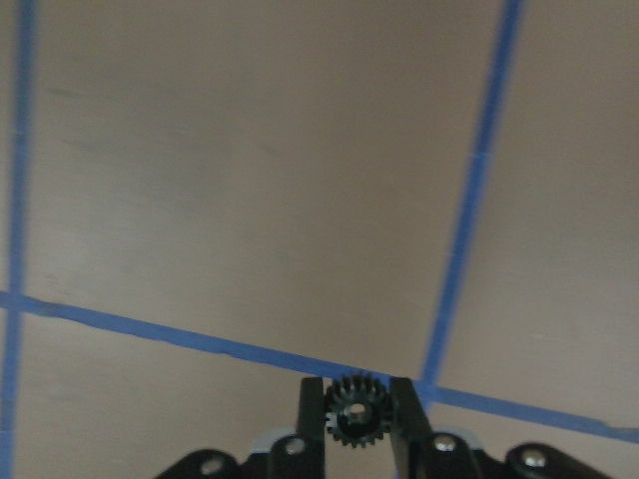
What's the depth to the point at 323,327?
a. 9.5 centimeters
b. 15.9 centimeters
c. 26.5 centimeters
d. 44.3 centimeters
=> c
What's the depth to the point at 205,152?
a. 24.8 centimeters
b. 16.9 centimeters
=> a
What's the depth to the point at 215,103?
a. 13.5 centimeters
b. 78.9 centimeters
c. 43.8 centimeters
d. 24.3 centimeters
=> d
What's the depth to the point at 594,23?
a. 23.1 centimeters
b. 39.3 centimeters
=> a
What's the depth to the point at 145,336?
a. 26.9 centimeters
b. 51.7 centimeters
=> a
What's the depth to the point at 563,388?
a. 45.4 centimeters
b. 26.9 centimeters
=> b
